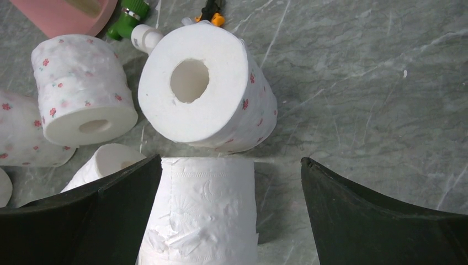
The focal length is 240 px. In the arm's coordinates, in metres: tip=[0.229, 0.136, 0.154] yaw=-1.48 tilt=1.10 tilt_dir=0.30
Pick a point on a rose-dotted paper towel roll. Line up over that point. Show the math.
Rose-dotted paper towel roll: at (88, 113)
Spot straight below the gripper: (280, 168)
Error right in the image ≈ -0.214 m
Error up in the image ≈ 0.065 m
Image right, in the arm's axes = (cos(yaw), sin(yaw)) = (cos(-1.48), sin(-1.48)) = (0.091, -0.996)
Image up, in the arm's axes = (-sin(yaw), cos(yaw)) = (0.996, 0.091)
Move = error right × image right + error up × image up = -0.214 × (0.091, -0.996) + 0.065 × (0.996, 0.091) = (0.045, 0.219) m
Goal = tip + move = (0.229, 0.136) + (0.045, 0.219) = (0.274, 0.355) m
Length of the move = √(0.045² + 0.219²) = 0.224 m
Lined up before moving (within 0.02 m)? 0.224 ≥ 0.02, so no
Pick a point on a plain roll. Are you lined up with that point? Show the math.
Plain roll: at (200, 233)
Spot straight below the gripper: (280, 168)
Error right in the image ≈ -0.044 m
Error up in the image ≈ -0.055 m
Image right, in the arm's axes = (cos(yaw), sin(yaw)) = (cos(-1.48), sin(-1.48)) = (0.091, -0.996)
Image up, in the arm's axes = (-sin(yaw), cos(yaw)) = (0.996, 0.091)
Move = error right × image right + error up × image up = -0.044 × (0.091, -0.996) + (-0.055) × (0.996, 0.091) = (-0.059, 0.039) m
Goal = tip + move = (0.229, 0.136) + (-0.059, 0.039) = (0.170, 0.175) m
Length of the move = √((-0.059)² + 0.039²) = 0.071 m
Lined up (within 0.02 m)? 0.071 ≥ 0.02, so no
